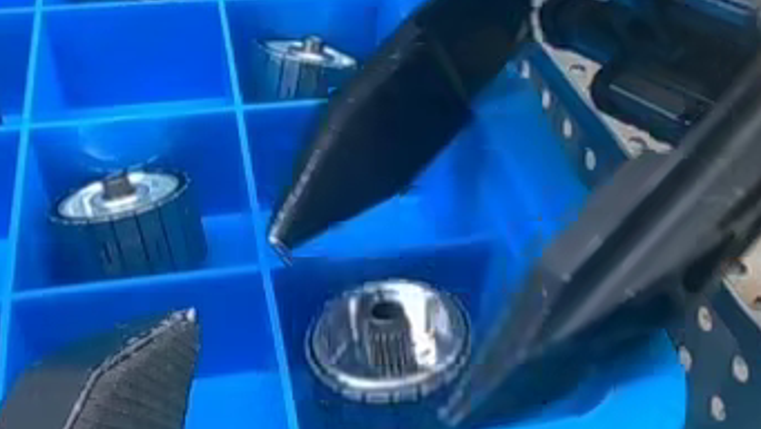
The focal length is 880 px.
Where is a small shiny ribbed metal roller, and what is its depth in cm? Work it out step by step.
Pixel: (128, 222)
Edges: (55, 233), (199, 214)
Apparent size = sqrt((199 - 55)**2 + (233 - 214)**2) = 145 px
Real size ~ 3.4 cm
Depth = focal length * real size / apparent size = 880 * 3.4 / 145 = 20.6 cm
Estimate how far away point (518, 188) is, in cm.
18.0
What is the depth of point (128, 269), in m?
0.20
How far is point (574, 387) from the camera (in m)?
0.15
